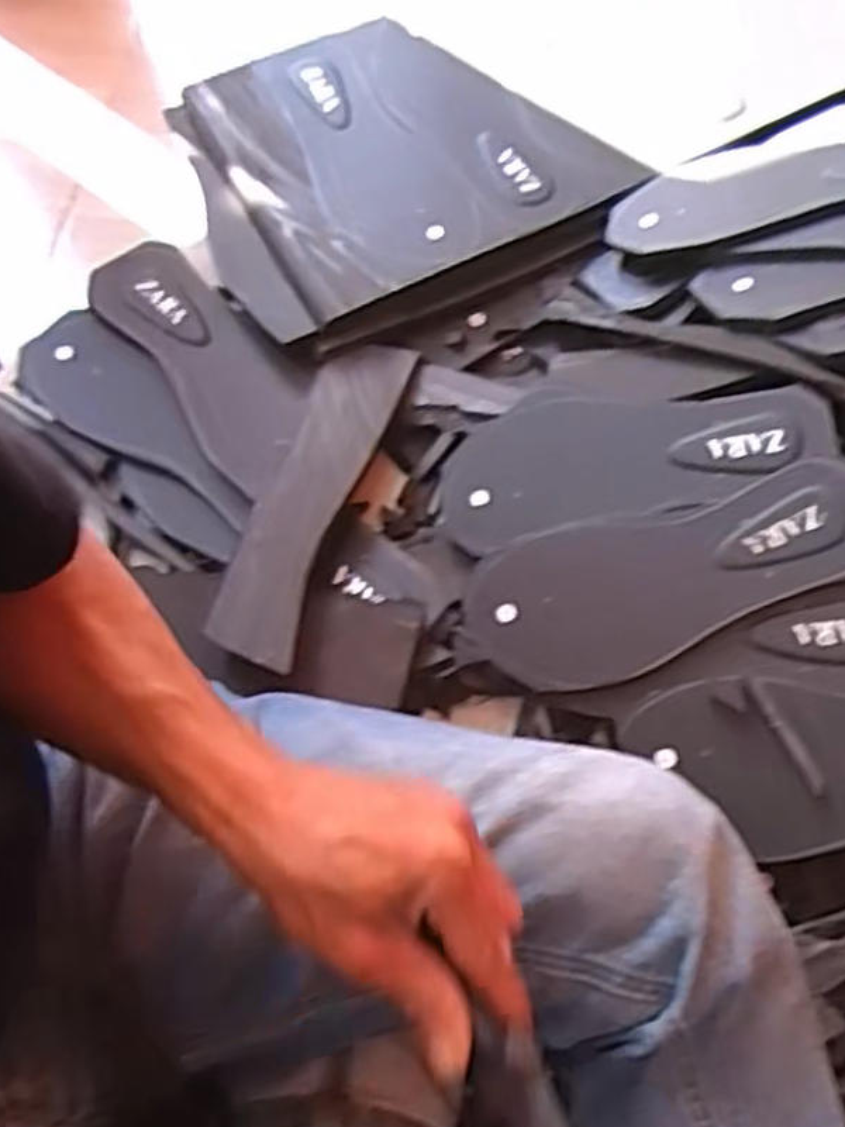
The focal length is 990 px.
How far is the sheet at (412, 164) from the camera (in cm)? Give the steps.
Endpoints: (248, 315), (645, 166)
True span ≈ 33.3 cm
Span in the image = √((645 − 248)² + (315 − 166)²) = 424 px
Depth = focal length × true span ÷ span in the image = 990 × 33.3 ÷ 424 = 77.8 cm
